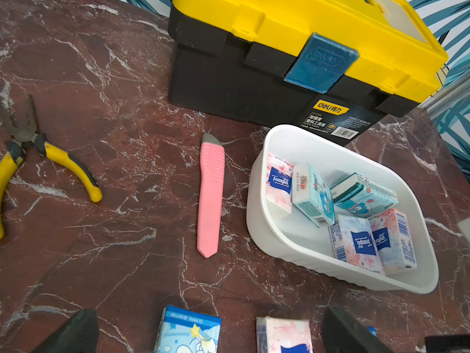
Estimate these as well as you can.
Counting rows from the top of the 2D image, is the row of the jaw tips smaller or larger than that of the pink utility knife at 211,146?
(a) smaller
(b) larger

(b)

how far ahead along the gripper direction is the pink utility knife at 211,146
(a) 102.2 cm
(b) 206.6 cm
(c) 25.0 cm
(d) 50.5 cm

(c)

